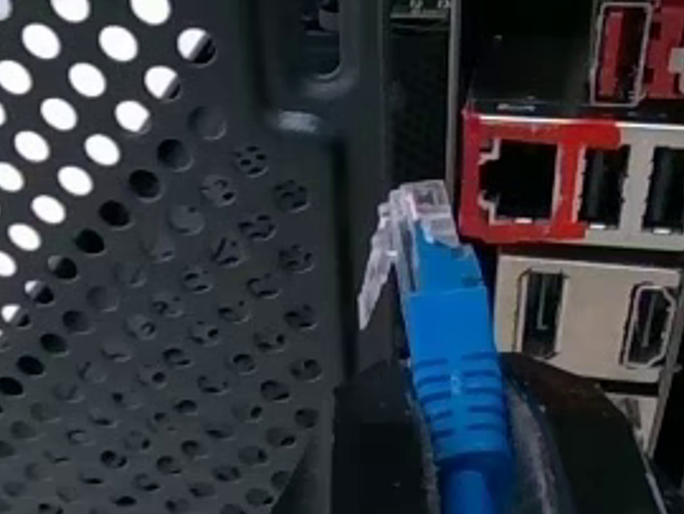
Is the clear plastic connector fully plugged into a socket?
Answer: No, it isn't plugged in.
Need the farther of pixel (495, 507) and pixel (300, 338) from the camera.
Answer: Pixel (300, 338)
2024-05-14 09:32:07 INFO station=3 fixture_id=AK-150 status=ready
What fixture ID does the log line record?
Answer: The log line records the fixture ID AK-150.
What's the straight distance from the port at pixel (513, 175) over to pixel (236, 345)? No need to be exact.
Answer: 5 cm
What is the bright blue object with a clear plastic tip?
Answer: It is an Ethernet cable with its connector.
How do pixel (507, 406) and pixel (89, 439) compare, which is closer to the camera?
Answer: Pixel (507, 406)
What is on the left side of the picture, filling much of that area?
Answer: A black perforated panel
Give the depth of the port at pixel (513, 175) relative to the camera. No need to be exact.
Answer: 14 cm
